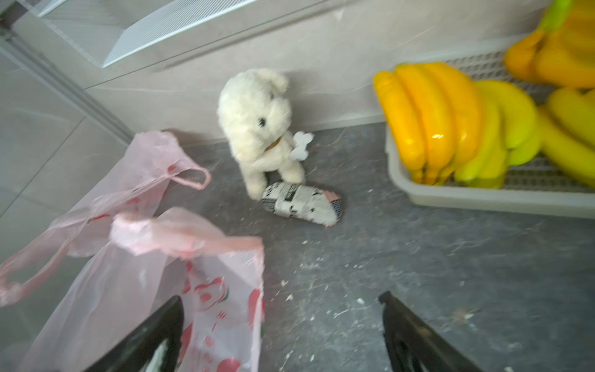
Gripper tips nearest to the white plush dog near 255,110 or the banana near 424,92?
A: the white plush dog
B: the banana
A
